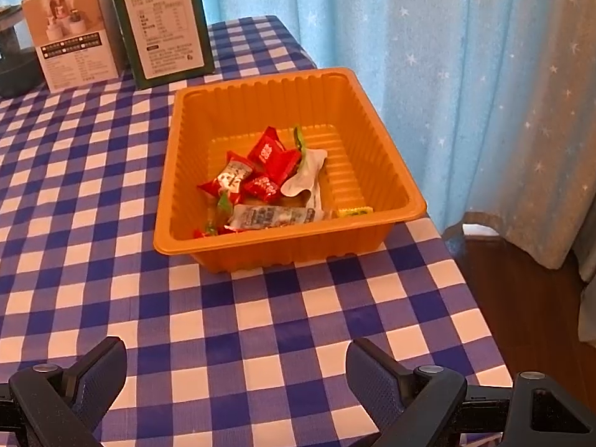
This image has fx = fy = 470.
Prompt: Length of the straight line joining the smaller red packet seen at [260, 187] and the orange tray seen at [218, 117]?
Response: 14.0 centimetres

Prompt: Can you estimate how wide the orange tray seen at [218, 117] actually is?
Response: 21.5 centimetres

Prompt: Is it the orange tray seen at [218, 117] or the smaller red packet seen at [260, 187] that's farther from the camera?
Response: The orange tray

